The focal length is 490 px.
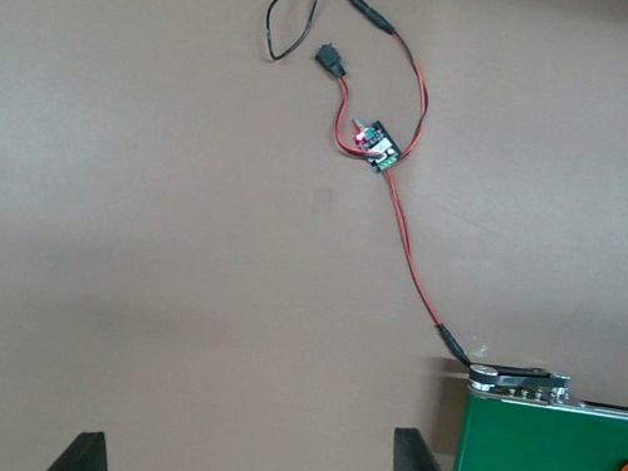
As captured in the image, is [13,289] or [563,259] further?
[563,259]

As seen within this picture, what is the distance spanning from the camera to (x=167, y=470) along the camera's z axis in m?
0.561

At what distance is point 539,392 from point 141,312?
1.489ft

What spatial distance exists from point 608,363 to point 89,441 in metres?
0.627

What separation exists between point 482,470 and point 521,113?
396 millimetres

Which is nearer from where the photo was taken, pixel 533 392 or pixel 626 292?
pixel 533 392

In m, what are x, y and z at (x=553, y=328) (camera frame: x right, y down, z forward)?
(0.282, 0.110, 0.586)

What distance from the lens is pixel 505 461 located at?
20.44 inches

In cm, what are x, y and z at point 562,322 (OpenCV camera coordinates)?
(29.2, 10.3, 58.7)

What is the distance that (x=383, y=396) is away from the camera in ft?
1.890

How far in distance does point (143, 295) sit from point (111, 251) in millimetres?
63

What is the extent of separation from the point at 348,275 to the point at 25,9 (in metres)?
0.465

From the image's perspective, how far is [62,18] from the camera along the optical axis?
0.527m

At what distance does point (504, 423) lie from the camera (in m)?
0.517

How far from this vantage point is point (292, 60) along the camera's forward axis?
1.797 feet

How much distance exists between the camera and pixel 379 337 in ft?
1.877

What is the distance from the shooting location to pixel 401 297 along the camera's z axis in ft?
1.874

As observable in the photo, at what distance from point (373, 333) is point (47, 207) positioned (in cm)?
40.2

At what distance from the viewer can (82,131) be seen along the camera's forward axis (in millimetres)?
534

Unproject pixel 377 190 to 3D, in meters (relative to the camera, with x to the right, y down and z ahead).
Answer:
(0.071, -0.051, 0.562)
